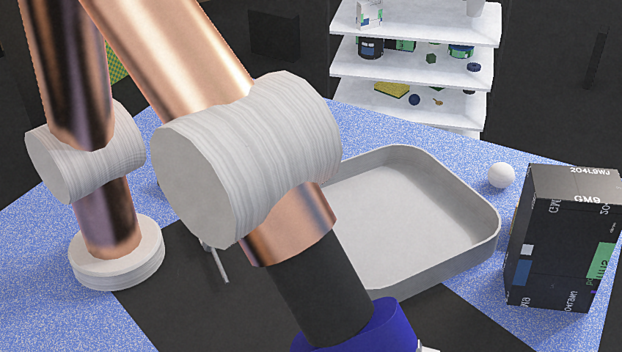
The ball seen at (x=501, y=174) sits 90 centimetres from the camera.
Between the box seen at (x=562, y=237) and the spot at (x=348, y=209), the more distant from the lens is the spot at (x=348, y=209).
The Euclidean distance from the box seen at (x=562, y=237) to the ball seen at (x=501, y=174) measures 24 centimetres.
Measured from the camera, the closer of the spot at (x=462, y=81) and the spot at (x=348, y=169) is the spot at (x=348, y=169).
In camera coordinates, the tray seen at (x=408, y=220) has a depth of 87 centimetres.
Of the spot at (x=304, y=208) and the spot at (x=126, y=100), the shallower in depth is the spot at (x=304, y=208).
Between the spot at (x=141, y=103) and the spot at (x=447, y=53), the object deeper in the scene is the spot at (x=141, y=103).
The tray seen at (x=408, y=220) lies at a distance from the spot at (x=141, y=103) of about 209 centimetres.
